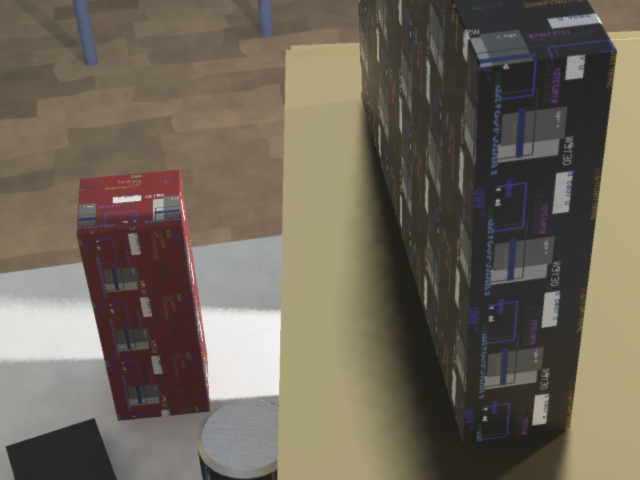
[INFO] dist point x=195, y=412 to the box @ x=494, y=188: 63.5 centimeters
[INFO] dist point x=502, y=34 to point x=199, y=243: 186.5 centimeters
[INFO] dist point x=51, y=168 to point x=182, y=366: 152.1 centimeters
[INFO] dist point x=462, y=173 to point x=258, y=381: 62.3 centimeters
[INFO] camera-to-box @ x=494, y=188 distance: 52.8 centimeters
[INFO] point x=195, y=412 distance from lens: 111.5 centimeters
